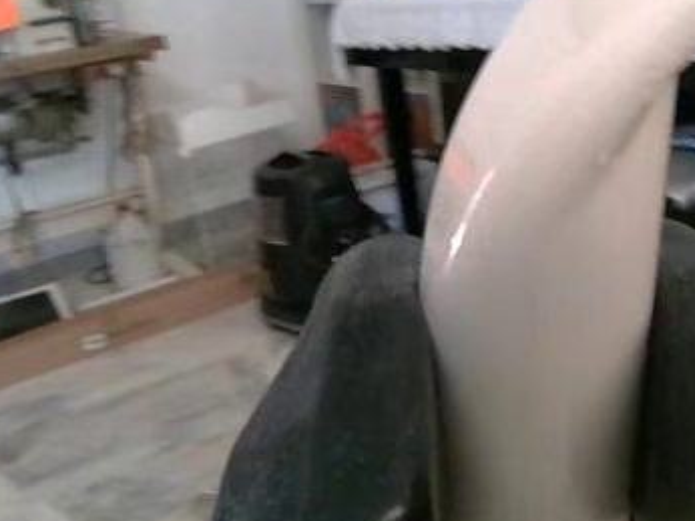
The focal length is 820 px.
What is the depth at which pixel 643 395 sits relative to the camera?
0.071 metres

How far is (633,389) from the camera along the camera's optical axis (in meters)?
0.071

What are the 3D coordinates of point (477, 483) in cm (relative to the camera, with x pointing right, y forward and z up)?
(1.3, 7.8, -2.2)

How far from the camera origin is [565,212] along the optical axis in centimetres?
6.3

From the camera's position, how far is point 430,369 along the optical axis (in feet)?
0.240

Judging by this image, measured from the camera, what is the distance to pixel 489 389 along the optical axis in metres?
0.071

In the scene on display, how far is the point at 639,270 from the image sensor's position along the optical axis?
0.067 metres

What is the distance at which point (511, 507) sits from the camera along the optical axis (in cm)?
7.8

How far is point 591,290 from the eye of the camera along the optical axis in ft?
0.213

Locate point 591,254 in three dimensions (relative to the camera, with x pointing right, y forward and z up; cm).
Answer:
(2.0, 6.4, 0.1)

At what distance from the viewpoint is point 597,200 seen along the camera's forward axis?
0.206 feet
